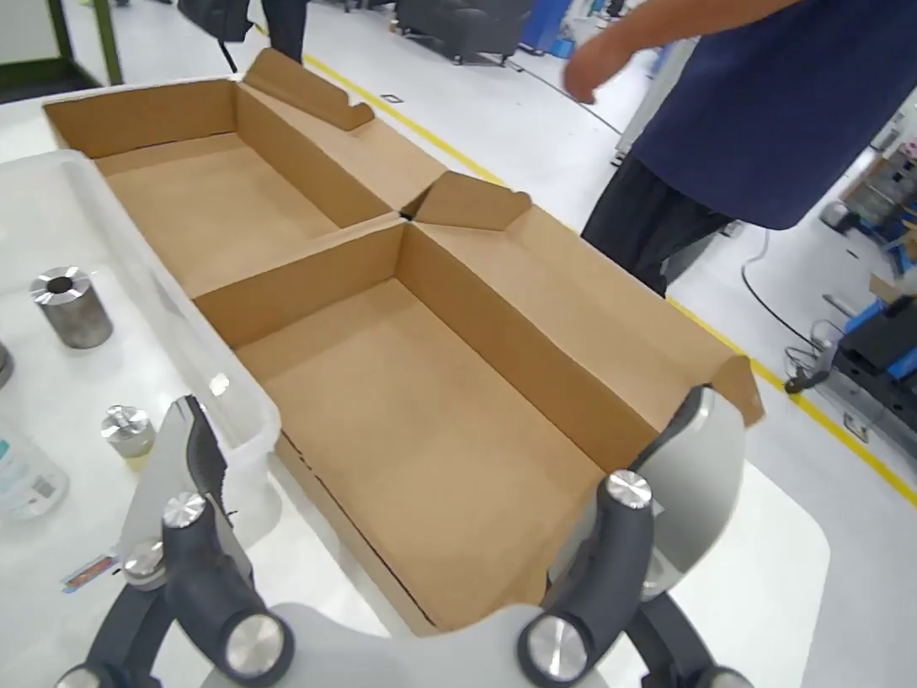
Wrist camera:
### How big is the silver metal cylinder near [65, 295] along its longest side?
~6.2 cm.

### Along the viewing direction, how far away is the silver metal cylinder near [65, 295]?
~27.7 cm.

